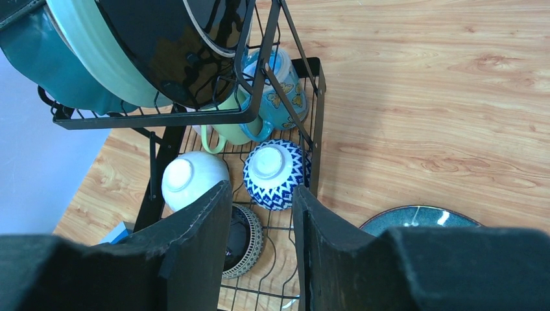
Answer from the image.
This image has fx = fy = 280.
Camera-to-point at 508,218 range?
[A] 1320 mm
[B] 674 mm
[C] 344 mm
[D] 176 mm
[C] 344 mm

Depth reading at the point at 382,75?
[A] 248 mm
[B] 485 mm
[B] 485 mm

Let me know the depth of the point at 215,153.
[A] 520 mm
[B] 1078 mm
[A] 520 mm

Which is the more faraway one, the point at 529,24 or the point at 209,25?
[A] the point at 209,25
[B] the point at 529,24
[B] the point at 529,24

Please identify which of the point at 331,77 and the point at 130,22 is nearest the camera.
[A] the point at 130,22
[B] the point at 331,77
[A] the point at 130,22

